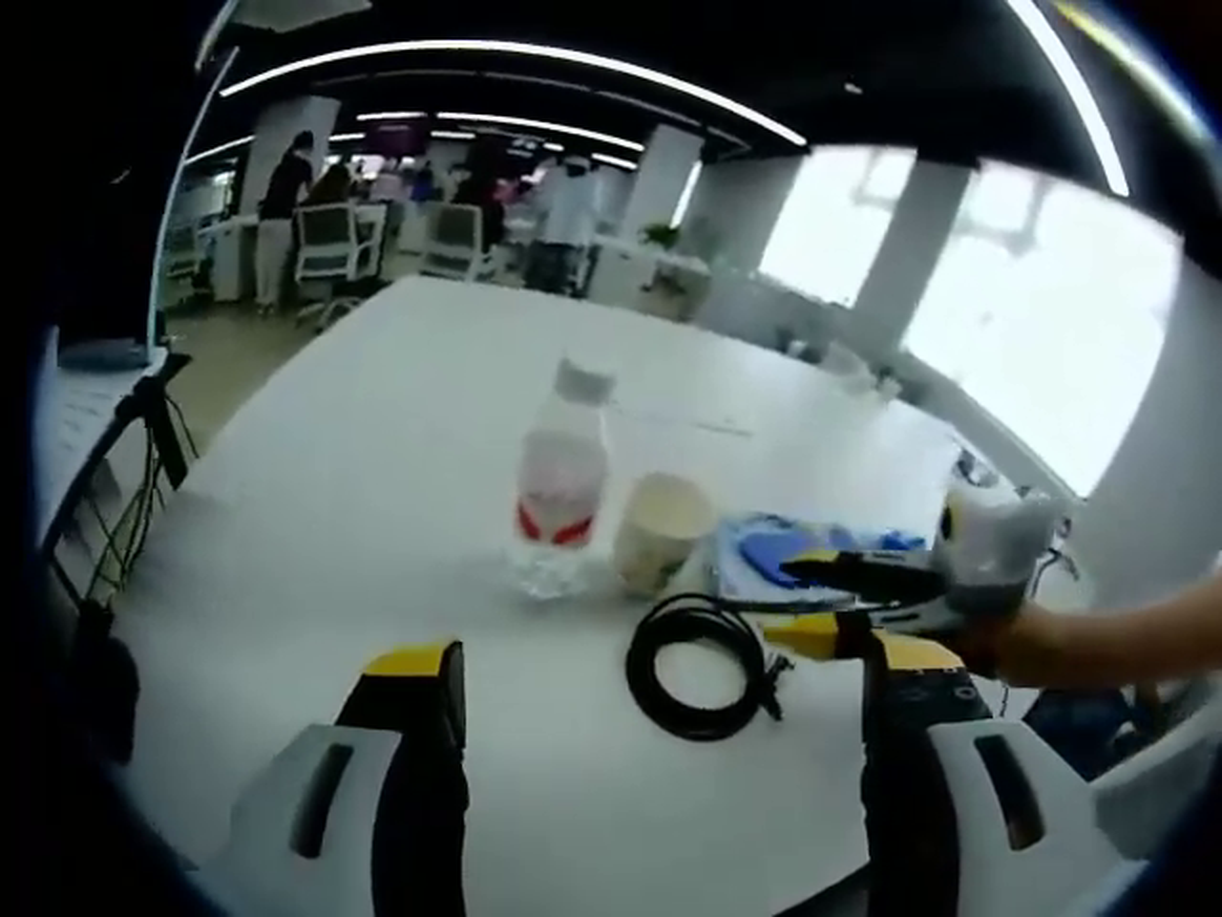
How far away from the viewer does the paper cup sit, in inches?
Approx. 10.4 inches
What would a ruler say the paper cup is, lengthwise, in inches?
Approx. 3.6 inches
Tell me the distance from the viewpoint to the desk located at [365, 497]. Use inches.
Approx. 11.4 inches
